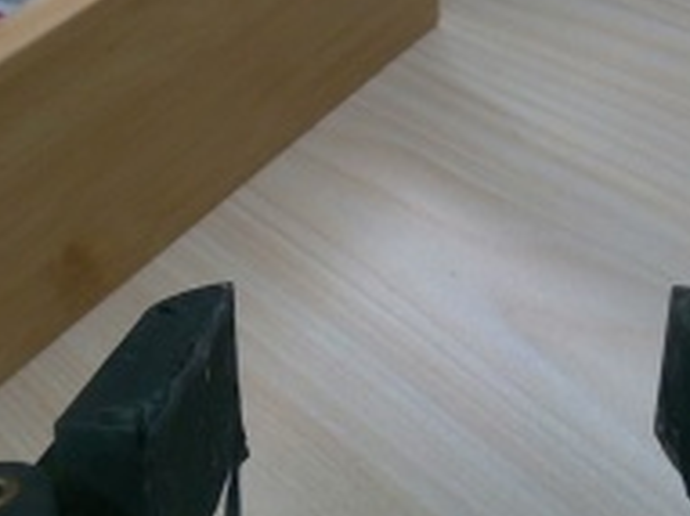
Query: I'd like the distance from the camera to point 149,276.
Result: 21.3 cm
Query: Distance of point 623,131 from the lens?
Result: 22.7 cm
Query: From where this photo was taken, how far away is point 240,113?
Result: 21.5 cm
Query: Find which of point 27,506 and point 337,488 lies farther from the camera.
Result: point 337,488
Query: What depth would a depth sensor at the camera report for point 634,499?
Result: 16.2 cm
